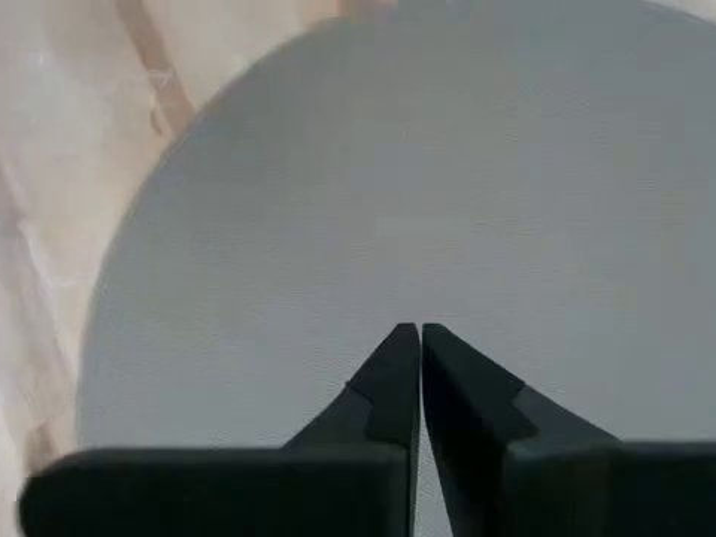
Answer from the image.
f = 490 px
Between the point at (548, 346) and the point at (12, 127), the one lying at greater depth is the point at (12, 127).
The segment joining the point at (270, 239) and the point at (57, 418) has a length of 13 cm.
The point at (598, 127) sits 22 cm from the camera.
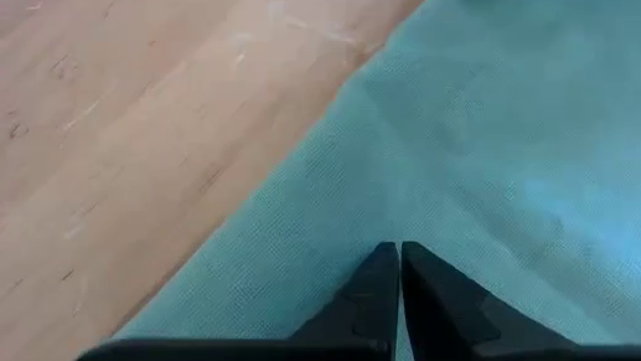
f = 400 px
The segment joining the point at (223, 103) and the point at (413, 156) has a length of 6 cm.
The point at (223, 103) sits 13 cm from the camera.
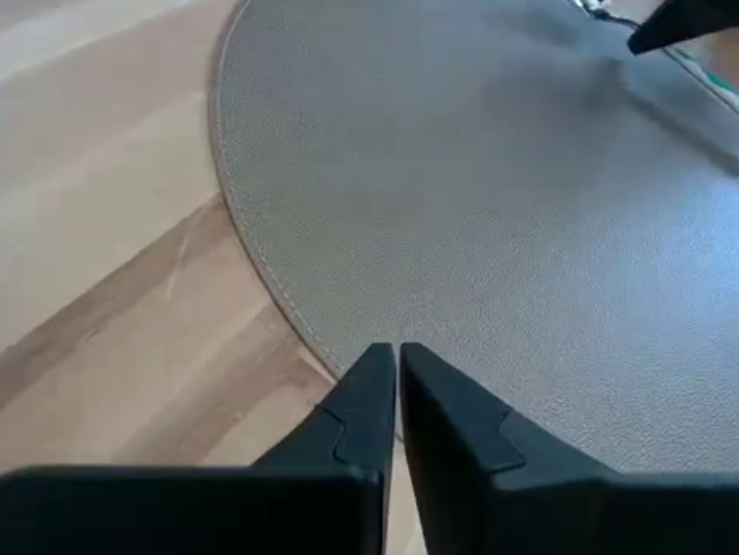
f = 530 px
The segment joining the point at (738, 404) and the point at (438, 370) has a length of 21 cm.
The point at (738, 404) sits 23 cm from the camera.
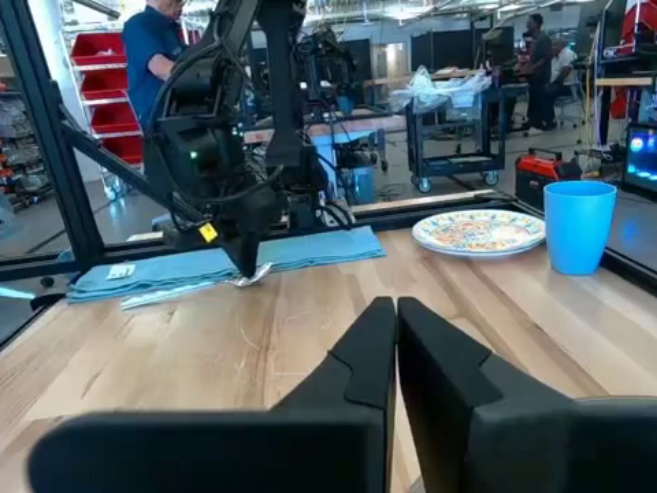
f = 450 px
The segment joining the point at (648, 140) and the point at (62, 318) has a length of 397 cm.
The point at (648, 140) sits 324 cm from the camera.
